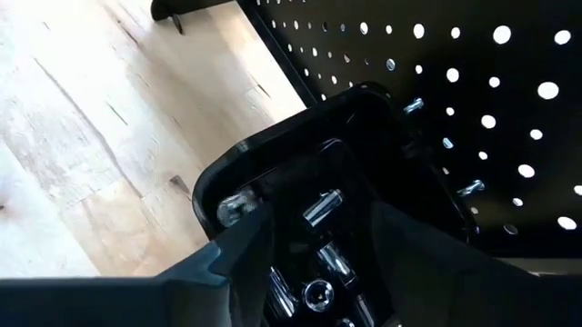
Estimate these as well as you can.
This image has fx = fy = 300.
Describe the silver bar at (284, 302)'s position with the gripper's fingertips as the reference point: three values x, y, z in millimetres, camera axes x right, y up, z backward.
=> (-17, -49, -34)
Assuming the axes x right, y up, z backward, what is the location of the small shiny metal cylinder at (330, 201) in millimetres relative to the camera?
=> (20, -21, -171)
